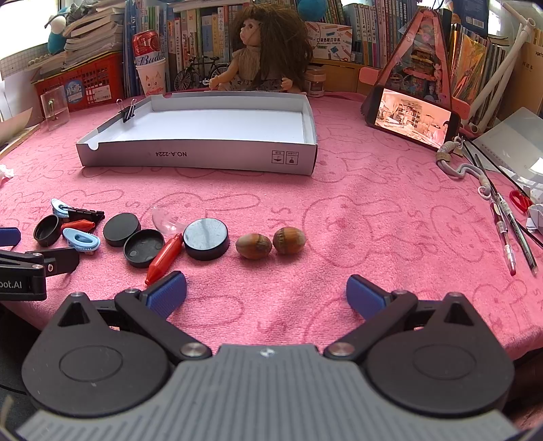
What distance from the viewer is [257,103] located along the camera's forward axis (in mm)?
425

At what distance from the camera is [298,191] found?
0.241m

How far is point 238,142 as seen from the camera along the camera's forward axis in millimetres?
242

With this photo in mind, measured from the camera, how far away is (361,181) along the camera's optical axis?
0.849ft

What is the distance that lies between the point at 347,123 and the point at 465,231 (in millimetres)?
276

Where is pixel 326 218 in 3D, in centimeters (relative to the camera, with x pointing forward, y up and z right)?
(21.1, -0.2, 4.9)

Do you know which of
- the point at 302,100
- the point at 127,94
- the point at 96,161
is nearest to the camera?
the point at 96,161

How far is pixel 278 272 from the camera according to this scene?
0.168 m

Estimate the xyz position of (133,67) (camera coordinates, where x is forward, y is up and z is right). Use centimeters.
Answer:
(53.8, 41.3, -37.4)

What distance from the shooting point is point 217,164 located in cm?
26.0

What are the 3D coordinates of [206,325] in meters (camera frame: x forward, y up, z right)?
(0.137, -0.064, -0.037)

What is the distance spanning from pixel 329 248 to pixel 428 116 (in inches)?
13.32

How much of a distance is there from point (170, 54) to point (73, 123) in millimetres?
314

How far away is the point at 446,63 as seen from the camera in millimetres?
287

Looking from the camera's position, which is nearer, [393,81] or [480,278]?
[480,278]

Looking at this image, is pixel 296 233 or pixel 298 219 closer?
pixel 296 233

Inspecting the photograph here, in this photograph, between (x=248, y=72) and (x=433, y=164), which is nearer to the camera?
(x=433, y=164)

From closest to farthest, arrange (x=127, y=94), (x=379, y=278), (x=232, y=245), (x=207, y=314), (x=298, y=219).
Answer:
(x=207, y=314)
(x=379, y=278)
(x=232, y=245)
(x=298, y=219)
(x=127, y=94)

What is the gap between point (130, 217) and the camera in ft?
0.631

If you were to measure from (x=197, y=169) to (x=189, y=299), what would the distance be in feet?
0.516

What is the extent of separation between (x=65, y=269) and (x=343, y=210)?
0.783ft

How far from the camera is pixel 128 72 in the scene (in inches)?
21.39

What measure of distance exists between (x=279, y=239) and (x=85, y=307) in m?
0.128
